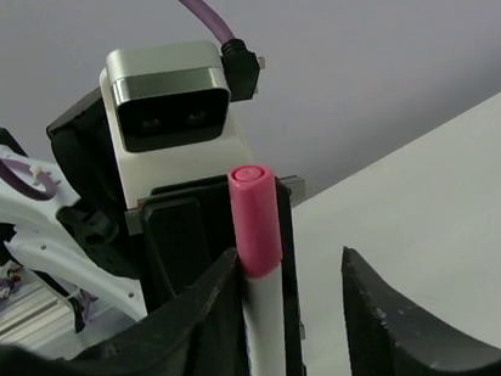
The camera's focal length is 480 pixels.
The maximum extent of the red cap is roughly 3.2 centimetres.
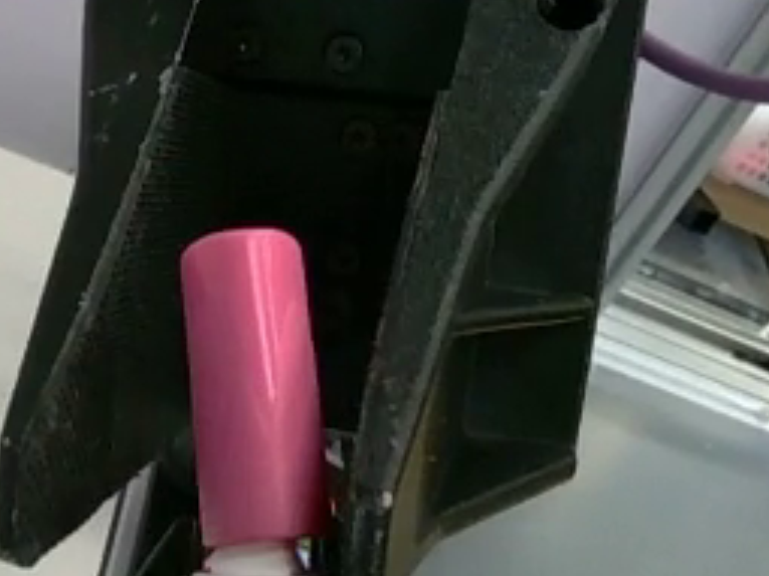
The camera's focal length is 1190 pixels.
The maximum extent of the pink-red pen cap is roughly 3.4 centimetres.
